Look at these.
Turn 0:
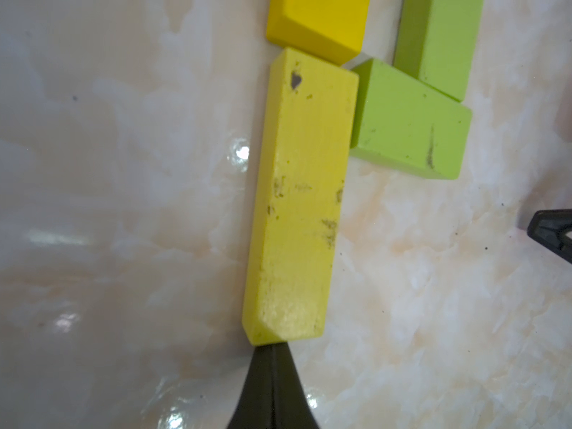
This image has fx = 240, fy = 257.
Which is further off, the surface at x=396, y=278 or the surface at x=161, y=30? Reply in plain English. As for the surface at x=396, y=278 and the surface at x=161, y=30, the farther away is the surface at x=396, y=278.
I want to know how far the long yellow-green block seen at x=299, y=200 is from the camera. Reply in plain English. The long yellow-green block seen at x=299, y=200 is at a depth of 7.7 centimetres.
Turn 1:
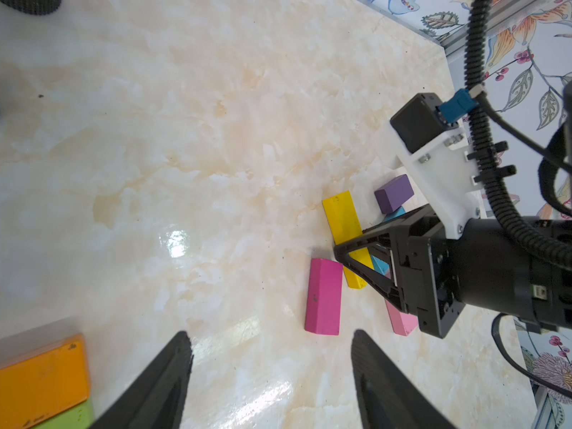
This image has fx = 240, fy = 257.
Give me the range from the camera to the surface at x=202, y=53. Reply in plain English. The distance between the lens and the surface at x=202, y=53 is 19.9 centimetres.
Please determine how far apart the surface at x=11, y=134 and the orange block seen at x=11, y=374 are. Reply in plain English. The 3D distance between the surface at x=11, y=134 and the orange block seen at x=11, y=374 comes to 11.5 centimetres.
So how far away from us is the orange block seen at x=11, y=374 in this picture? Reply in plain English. The camera is separated from the orange block seen at x=11, y=374 by 10.4 centimetres.
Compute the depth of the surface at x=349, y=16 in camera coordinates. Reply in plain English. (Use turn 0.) The distance between the camera and the surface at x=349, y=16 comes out to 7.7 centimetres.
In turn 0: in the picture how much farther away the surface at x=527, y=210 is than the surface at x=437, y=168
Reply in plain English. Measured from the camera, the surface at x=527, y=210 sits behind the surface at x=437, y=168 by 6.7 centimetres.
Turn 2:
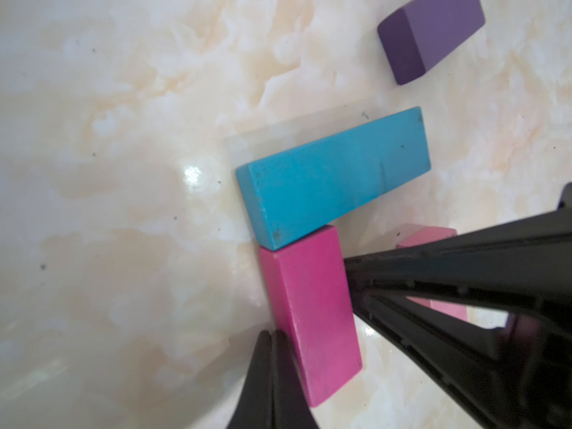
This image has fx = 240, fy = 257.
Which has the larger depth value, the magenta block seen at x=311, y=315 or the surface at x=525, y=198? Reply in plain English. Between the magenta block seen at x=311, y=315 and the surface at x=525, y=198, the more distant from the lens is the surface at x=525, y=198.
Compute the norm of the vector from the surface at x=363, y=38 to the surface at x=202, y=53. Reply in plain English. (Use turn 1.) Measured in 3D, the distance from the surface at x=363, y=38 to the surface at x=202, y=53 is 26.4 centimetres.
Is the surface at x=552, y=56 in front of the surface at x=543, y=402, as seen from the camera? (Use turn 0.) yes
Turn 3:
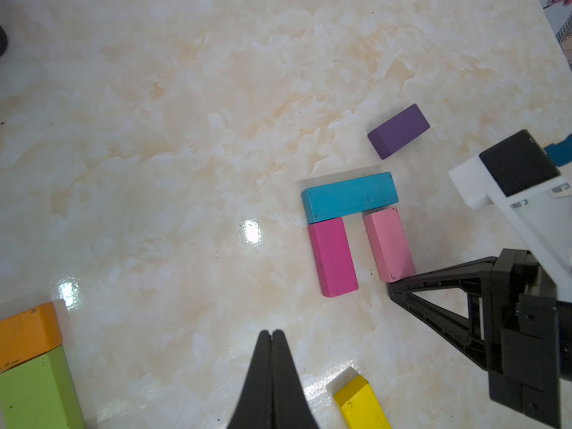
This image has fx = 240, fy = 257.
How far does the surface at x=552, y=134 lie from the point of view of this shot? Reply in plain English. From the lens, the surface at x=552, y=134 is about 33.0 centimetres away.
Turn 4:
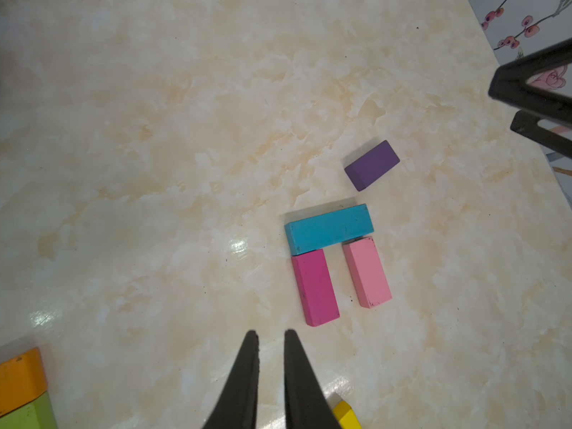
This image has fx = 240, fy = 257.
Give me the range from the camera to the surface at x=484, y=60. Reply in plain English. The surface at x=484, y=60 has a depth from the camera of 40.1 centimetres.
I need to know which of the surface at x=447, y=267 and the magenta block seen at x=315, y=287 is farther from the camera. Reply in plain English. Between the surface at x=447, y=267 and the magenta block seen at x=315, y=287, the more distant from the lens is the surface at x=447, y=267.
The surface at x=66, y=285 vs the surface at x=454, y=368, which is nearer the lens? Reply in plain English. Looking at the surface at x=66, y=285 and the surface at x=454, y=368, what sits nearer the lens is the surface at x=66, y=285.
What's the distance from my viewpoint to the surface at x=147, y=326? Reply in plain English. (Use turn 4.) The z-distance from the camera to the surface at x=147, y=326 is 18.7 centimetres.
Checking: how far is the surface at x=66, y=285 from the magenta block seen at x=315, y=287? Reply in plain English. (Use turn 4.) Between the surface at x=66, y=285 and the magenta block seen at x=315, y=287, the distance is 20.0 centimetres.
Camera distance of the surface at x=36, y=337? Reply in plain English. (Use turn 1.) The z-distance from the camera to the surface at x=36, y=337 is 12.0 centimetres.
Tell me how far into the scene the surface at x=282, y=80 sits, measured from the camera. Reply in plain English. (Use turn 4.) The distance between the lens and the surface at x=282, y=80 is 27.2 centimetres.
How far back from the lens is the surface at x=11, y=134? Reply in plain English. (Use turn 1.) The estimated depth of the surface at x=11, y=134 from the camera is 12.4 centimetres.
